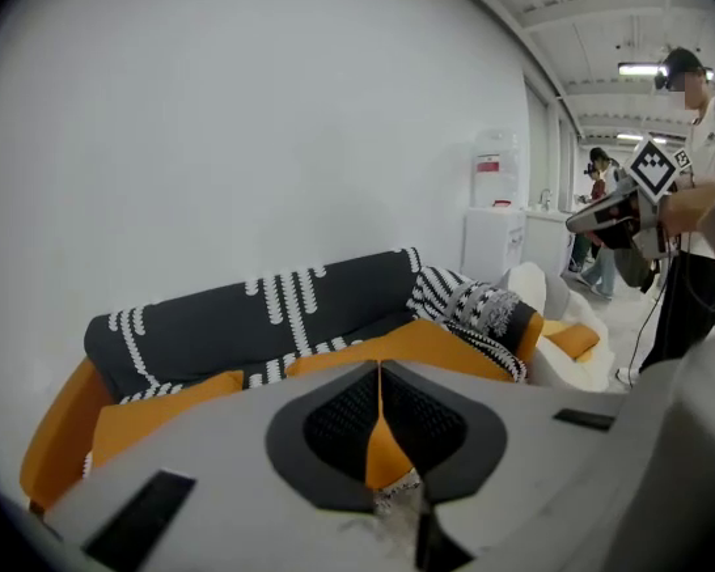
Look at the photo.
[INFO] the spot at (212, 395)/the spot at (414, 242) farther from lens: the spot at (414, 242)
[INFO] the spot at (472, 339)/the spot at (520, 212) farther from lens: the spot at (520, 212)
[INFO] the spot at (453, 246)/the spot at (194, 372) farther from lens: the spot at (453, 246)
